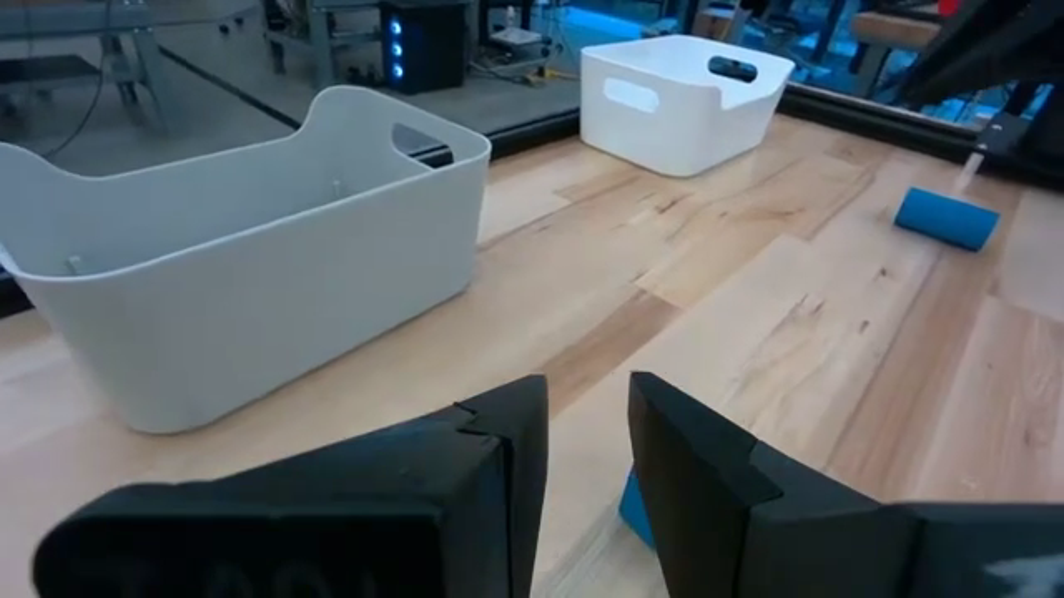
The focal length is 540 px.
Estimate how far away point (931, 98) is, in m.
0.327
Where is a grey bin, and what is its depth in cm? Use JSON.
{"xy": [250, 249], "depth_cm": 18.9}
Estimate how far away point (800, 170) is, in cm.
51.4
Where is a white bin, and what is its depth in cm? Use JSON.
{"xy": [682, 100], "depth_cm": 42.9}
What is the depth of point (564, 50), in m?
3.881
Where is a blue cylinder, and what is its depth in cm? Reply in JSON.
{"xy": [948, 216], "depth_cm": 40.7}
